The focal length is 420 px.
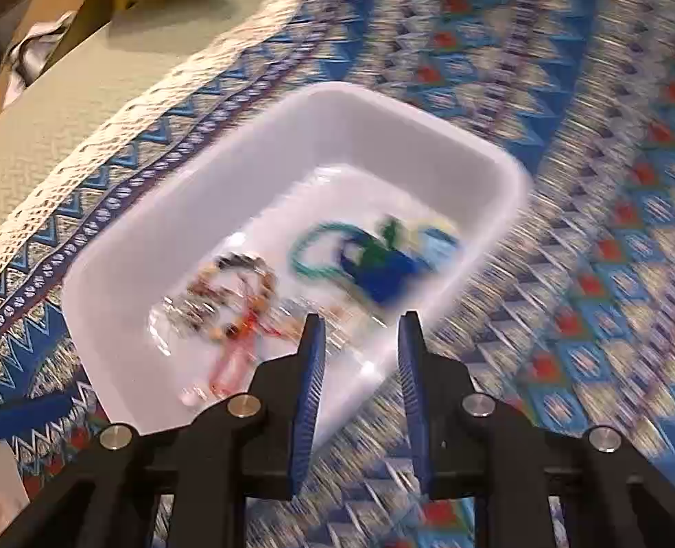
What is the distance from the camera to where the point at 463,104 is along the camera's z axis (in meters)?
0.332

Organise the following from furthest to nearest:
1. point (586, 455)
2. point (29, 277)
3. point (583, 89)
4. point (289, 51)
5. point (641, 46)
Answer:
1. point (289, 51)
2. point (29, 277)
3. point (583, 89)
4. point (641, 46)
5. point (586, 455)

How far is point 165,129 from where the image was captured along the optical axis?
36.1cm

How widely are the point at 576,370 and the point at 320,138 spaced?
271 millimetres

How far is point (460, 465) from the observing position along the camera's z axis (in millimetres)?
73

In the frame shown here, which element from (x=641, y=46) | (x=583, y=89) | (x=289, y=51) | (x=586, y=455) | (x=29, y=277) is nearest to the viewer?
(x=586, y=455)

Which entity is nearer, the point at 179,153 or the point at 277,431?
the point at 277,431

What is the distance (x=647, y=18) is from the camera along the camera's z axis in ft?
0.672

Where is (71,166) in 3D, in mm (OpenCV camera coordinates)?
(-259, -95, 338)

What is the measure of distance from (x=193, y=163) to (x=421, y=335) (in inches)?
9.92

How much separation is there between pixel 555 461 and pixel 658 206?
0.964ft

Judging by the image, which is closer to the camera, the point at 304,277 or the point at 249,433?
the point at 249,433

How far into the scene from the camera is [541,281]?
0.891ft

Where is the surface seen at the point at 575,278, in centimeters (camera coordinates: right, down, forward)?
(16.8, 0.7, 26.6)

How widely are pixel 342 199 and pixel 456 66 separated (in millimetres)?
158

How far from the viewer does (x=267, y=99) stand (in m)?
0.381

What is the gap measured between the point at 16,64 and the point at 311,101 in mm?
659

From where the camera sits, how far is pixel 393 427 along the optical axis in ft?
0.798

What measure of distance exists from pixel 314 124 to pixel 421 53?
124 millimetres

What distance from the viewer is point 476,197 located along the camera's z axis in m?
0.277

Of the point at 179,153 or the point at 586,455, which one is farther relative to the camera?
the point at 179,153

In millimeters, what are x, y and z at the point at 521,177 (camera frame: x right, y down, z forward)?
(115, -58, 239)

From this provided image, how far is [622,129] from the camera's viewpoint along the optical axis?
25.9 centimetres
